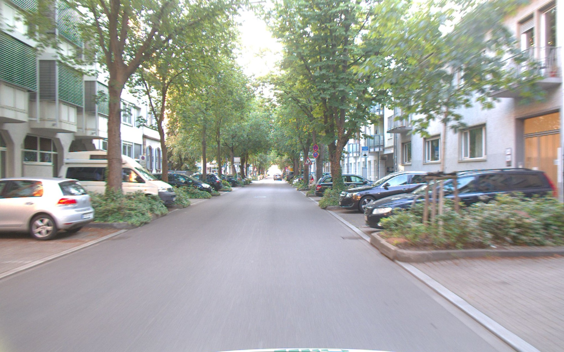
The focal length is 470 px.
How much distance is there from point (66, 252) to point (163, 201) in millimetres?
8867

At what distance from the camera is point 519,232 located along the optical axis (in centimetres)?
893

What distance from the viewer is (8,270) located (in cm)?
818

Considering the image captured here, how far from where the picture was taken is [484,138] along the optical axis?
2066cm

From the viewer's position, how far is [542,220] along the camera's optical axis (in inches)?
353

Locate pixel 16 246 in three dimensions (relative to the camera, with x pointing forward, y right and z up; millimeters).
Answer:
(10686, -6080, -1585)

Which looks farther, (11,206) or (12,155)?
(12,155)

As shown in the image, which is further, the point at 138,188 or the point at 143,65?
the point at 138,188

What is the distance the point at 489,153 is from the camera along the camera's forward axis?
19.8 metres

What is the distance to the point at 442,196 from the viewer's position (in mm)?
9633

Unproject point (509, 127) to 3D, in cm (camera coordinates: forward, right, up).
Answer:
(1809, 851, 165)

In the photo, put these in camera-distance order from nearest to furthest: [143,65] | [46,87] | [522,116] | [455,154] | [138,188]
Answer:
[143,65] → [522,116] → [138,188] → [46,87] → [455,154]

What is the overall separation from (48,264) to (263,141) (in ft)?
196

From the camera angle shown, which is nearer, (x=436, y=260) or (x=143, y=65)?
(x=436, y=260)

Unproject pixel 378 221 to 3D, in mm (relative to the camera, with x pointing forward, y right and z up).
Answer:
(11889, 2300, -1154)

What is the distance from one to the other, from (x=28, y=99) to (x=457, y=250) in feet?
57.4

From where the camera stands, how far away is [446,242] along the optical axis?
8.77 metres

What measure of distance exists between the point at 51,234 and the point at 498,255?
9.99m

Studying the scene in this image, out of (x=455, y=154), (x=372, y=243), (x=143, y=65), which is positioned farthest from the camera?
(x=455, y=154)

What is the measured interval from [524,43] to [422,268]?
452 centimetres

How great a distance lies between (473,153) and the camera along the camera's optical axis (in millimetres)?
21818

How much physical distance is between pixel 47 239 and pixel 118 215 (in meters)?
2.90

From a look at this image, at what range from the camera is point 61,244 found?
36.2 feet
